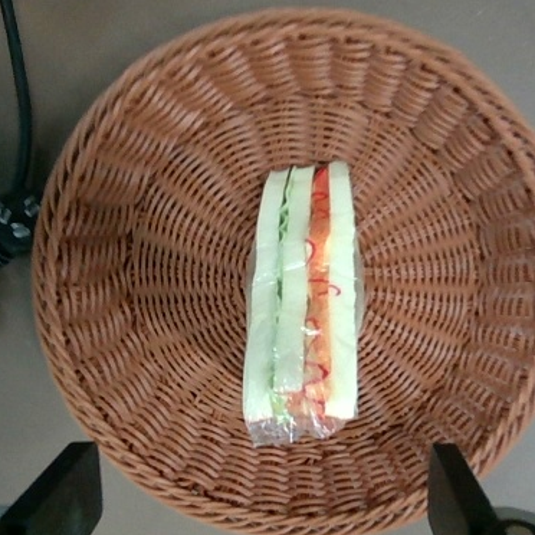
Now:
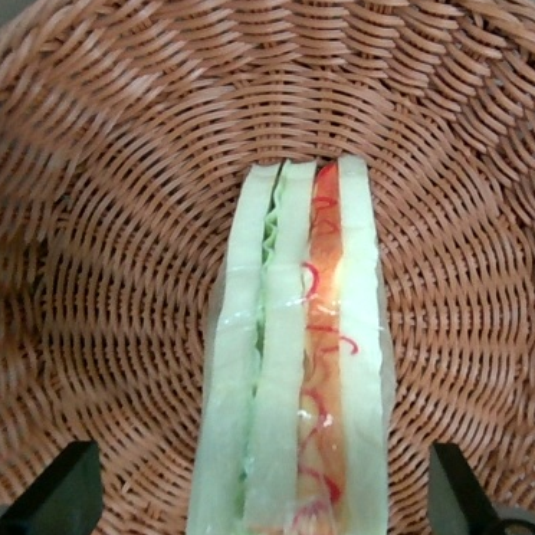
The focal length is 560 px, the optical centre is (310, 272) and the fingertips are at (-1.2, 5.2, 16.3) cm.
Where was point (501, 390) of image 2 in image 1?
[457, 319]
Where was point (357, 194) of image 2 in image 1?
[341, 190]
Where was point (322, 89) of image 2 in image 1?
[317, 112]
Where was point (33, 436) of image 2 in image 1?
[133, 365]
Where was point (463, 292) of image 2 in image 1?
[425, 251]
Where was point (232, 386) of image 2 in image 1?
[263, 317]
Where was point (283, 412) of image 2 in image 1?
[294, 329]
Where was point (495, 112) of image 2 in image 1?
[439, 122]
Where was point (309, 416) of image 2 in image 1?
[311, 332]
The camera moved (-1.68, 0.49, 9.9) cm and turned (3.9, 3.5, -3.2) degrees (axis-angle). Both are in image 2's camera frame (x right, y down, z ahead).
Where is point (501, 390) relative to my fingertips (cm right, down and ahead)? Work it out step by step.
In image 1: (457, 319)
Lens distortion: small
With the camera's turn undone = (457, 319) rotated by (-3.9, -3.5, 3.2) degrees = (418, 364)
Parallax in x = 418 - 501 = -83 px
Pixels from centre = 418 - 310 = 108 px
Depth = (focal length * move right - pixels from centre * move ahead) / parallax = (560 * (-1.68) - 108 * 9.9) / (-83) = (-940.8 - 1069.2) / (-83) = -2010 / (-83) = 24.2 cm
Right of the camera = (x - centre x) * depth / focal length = (501 - 310) * 24.2 / 560 = 8.3 cm
Down from the camera = (y - centre y) * depth / focal length = (390 - 272) * 24.2 / 560 = 5.1 cm
Offset = (right, down, depth) - fingertips = (8.3, 5.1, 24.2) - (-1.2, 5.2, 16.3) = (9.5, -0.1, 7.9) cm
Between the fingers? no
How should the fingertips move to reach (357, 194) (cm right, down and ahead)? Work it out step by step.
In image 1: (341, 190)
Lens distortion: small
With the camera's turn undone = (341, 190) rotated by (-3.9, -3.5, 3.2) degrees = (310, 230)
Parallax in x = 310 - 357 = -47 px
Pixels from centre = 310 - 310 = 0 px
Depth = (focal length * move right - pixels from centre * move ahead) / parallax = (560 * (-1.68) - 0 * 9.9) / (-47) = (-940.8 - 0) / (-47) = -940.8 / (-47) = 20.0 cm
Right of the camera = (x - centre x) * depth / focal length = (357 - 310) * 20.0 / 560 = 1.7 cm
Down from the camera = (y - centre y) * depth / focal length = (194 - 272) * 20.0 / 560 = -2.8 cm
Offset = (right, down, depth) - fingertips = (1.7, -2.8, 20.0) - (-1.2, 5.2, 16.3) = (2.9, -8.0, 3.7) cm
Between the fingers? no
